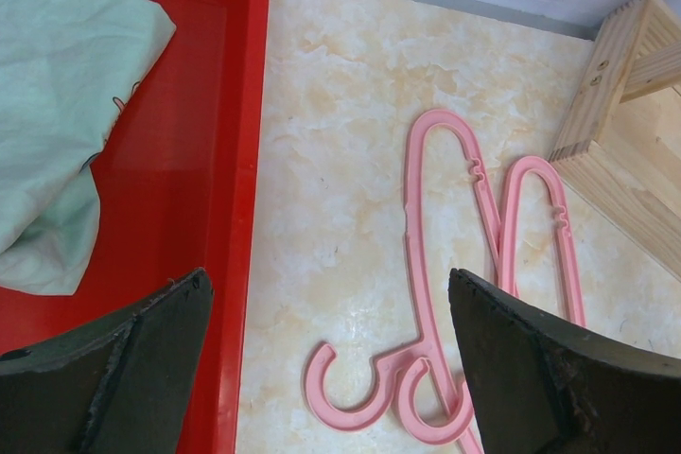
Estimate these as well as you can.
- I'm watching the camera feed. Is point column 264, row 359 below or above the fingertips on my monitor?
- Point column 264, row 359 appears below the fingertips in the shot.
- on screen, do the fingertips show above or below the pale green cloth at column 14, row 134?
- In the frame, the fingertips are below the pale green cloth at column 14, row 134.
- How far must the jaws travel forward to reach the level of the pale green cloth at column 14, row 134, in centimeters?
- The pale green cloth at column 14, row 134 is 12.3 centimeters ahead.
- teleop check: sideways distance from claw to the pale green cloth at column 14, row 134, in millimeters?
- 195 millimeters to the left to line up with the pale green cloth at column 14, row 134.
